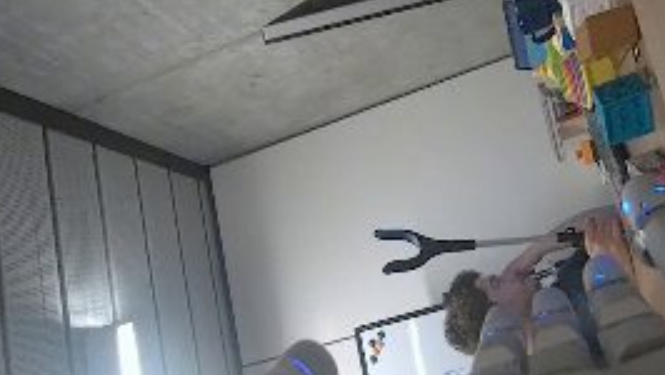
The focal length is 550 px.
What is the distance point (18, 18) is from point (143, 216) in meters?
0.842

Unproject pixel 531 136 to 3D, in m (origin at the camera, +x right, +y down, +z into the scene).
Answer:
(0.817, -0.189, 2.185)

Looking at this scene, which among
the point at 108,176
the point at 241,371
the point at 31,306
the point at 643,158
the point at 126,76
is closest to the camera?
the point at 643,158

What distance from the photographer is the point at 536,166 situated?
2148 mm

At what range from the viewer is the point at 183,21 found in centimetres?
171.4

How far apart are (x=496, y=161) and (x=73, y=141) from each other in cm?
155.9

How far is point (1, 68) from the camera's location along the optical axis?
177.6cm

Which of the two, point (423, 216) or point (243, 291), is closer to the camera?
point (423, 216)

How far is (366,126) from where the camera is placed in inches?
97.52

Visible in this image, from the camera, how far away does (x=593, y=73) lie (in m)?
0.704

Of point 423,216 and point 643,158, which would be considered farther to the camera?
point 423,216

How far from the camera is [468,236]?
2190 mm

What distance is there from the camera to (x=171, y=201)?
2427mm

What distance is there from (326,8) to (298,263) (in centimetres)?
171.2

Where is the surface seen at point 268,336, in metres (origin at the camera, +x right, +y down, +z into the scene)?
(-0.265, 0.608, 2.452)

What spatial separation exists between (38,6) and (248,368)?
4.959ft

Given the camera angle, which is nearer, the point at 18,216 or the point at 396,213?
the point at 18,216

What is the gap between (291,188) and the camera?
2.565 meters

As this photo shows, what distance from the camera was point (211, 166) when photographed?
2.751 m

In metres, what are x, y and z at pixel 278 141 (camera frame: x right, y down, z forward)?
(-0.229, -0.187, 2.638)

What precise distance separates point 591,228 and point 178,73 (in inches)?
55.45

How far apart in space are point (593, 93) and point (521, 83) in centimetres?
164.4

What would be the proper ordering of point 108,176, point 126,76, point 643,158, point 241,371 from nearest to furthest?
point 643,158 < point 126,76 < point 108,176 < point 241,371
